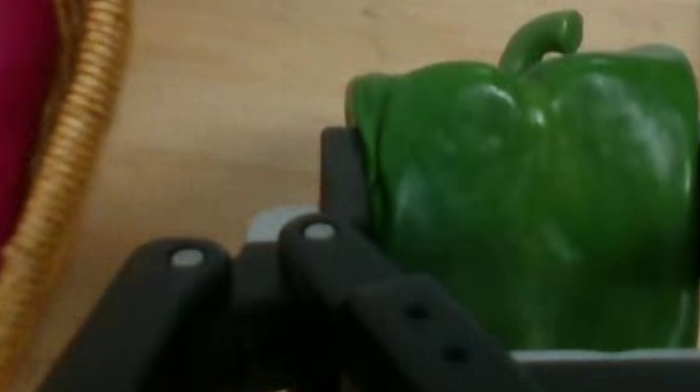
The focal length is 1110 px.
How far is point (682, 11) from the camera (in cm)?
35.6
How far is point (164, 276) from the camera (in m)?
0.13
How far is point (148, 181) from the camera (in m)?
0.35
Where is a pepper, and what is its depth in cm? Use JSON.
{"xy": [531, 177], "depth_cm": 17.3}
